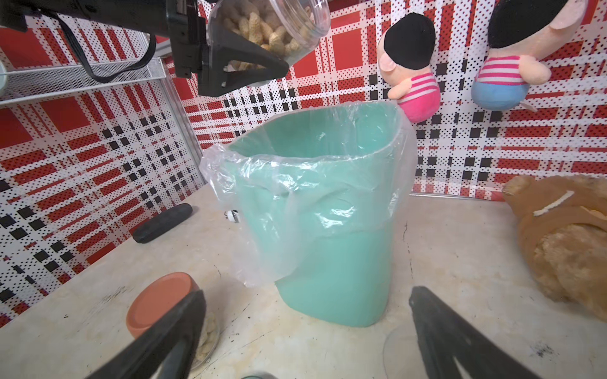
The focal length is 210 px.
Of pixel 244,123 and pixel 479,129, nearest the camera position is pixel 479,129.
The straight-line distance between pixel 479,129 and pixel 129,236 is 41 inches.
The distance separating pixel 513,267 and pixel 244,123 is roughly 29 inches.
Of pixel 129,236 and pixel 55,230, the one sitting further away is pixel 129,236.
The depth of pixel 513,267 is 14 inches.
From the viewpoint of this photo, pixel 245,101 is 27 inches away.
The vector from pixel 55,230 to pixel 150,274 has a length of 12 inches.
